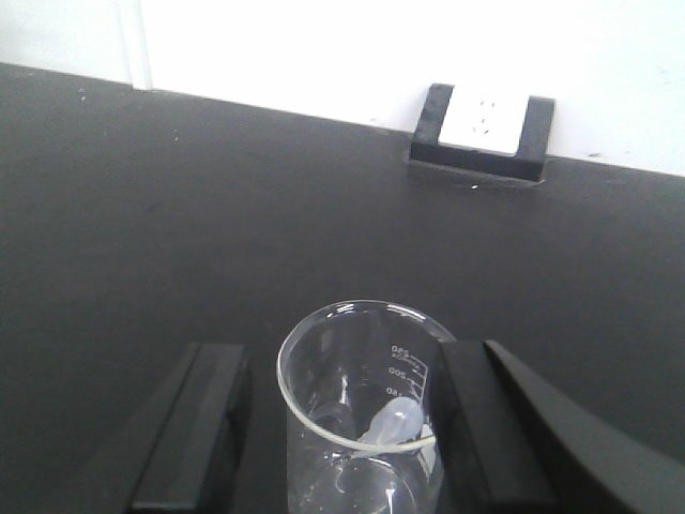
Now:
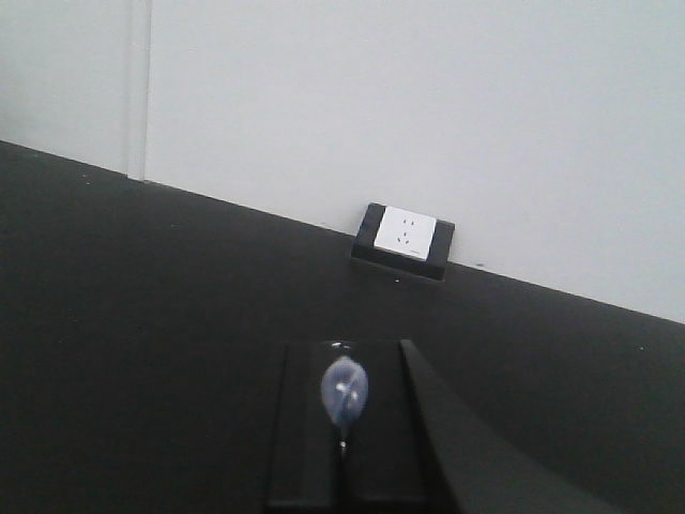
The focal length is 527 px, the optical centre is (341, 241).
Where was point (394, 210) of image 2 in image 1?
[465, 90]
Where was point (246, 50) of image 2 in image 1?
out of view
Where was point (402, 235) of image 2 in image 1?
[480, 122]
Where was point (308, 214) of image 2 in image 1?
[352, 111]
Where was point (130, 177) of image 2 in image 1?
[135, 87]
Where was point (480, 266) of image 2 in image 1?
[594, 156]
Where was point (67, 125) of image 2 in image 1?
[59, 32]
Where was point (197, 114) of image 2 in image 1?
out of view
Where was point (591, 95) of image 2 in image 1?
out of view
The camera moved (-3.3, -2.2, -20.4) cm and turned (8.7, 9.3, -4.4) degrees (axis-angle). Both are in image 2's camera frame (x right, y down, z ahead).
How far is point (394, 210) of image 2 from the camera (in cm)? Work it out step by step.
Same point in image 1: (465, 90)
Lens distortion: small
Corrected for the turn = (465, 90) rotated by (-8.7, -9.3, 4.4) degrees = (382, 182)
Shift in y = 182 - 210 = -28 px
Pixels from centre = 182 - 241 = -59 px
Depth = (focal length × move down - pixels from centre × move ahead) / shift = (527 × (-2.2) - (-59) × (-20.4)) / (-28) = (-1159.4 - 1203.6) / (-28) = -2363 / (-28) = 84.4 cm
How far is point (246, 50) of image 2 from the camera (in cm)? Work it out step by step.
Same point in image 1: out of view, so can't triangulate
Estimated depth ≈ 84.9 cm
